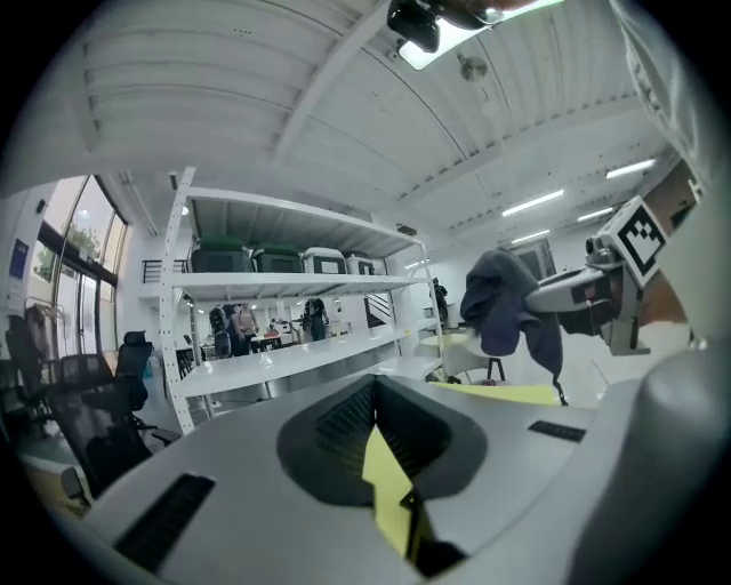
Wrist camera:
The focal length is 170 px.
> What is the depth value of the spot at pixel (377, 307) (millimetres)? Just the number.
5461
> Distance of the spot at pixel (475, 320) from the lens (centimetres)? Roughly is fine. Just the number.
23
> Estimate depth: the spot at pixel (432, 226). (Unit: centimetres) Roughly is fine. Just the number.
334
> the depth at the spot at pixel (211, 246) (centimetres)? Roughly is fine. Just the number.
66
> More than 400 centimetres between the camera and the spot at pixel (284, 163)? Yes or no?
no
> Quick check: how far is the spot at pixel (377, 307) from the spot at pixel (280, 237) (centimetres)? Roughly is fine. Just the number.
450
